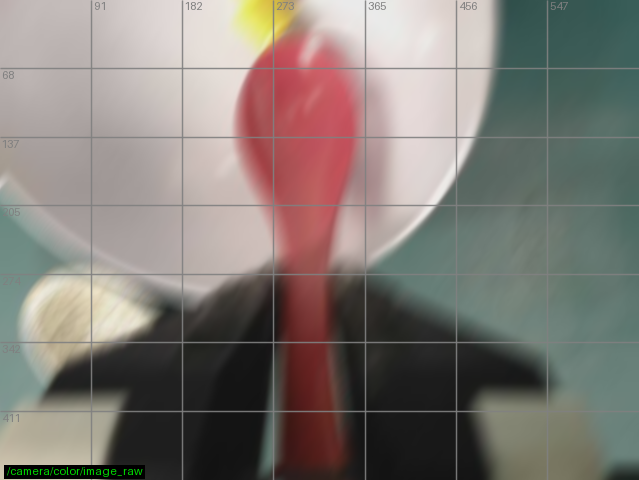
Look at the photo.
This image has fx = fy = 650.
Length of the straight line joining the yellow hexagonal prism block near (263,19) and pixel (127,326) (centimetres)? ~16.2 centimetres
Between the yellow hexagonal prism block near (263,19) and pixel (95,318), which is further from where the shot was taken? pixel (95,318)
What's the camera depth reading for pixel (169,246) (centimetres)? ~21.5 centimetres
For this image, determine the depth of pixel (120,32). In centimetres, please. ~21.5 centimetres
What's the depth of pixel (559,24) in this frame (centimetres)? ~21.8 centimetres
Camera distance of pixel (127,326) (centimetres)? ~30.3 centimetres
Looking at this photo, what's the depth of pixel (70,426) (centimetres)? ~7.3 centimetres
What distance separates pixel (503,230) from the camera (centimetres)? ~26.0 centimetres
